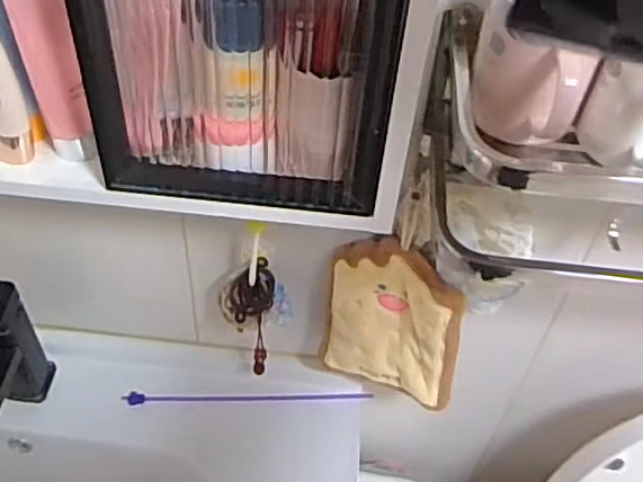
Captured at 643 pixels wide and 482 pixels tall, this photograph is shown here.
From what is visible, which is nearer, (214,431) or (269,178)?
(269,178)

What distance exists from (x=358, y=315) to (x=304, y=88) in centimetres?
33.0

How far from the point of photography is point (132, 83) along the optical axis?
18.24 inches

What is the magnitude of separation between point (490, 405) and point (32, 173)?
684mm

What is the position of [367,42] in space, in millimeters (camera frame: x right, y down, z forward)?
(28, -119, 427)

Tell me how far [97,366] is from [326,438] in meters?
0.28

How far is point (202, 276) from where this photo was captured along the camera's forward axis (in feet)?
2.52

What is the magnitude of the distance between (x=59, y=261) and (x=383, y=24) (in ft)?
2.29

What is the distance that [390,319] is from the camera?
2.355 ft

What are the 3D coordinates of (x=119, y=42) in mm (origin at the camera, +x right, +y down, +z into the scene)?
(-127, -125, 440)

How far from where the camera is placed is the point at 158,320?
3.530ft

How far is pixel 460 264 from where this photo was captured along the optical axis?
1.754ft

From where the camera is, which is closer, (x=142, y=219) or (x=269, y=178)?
(x=269, y=178)

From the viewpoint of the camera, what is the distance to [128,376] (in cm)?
83.4

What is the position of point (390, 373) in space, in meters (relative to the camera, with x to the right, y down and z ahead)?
(0.074, 0.142, 0.767)

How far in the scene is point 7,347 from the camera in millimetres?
707

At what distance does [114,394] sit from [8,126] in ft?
1.37

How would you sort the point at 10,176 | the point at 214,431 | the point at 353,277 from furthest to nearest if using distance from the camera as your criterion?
the point at 214,431
the point at 353,277
the point at 10,176

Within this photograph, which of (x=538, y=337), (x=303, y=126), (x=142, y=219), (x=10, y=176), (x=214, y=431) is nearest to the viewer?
(x=303, y=126)

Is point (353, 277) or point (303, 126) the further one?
point (353, 277)

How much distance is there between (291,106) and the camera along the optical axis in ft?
1.54

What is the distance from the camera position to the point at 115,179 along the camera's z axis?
0.52 metres

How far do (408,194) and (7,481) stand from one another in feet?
1.85
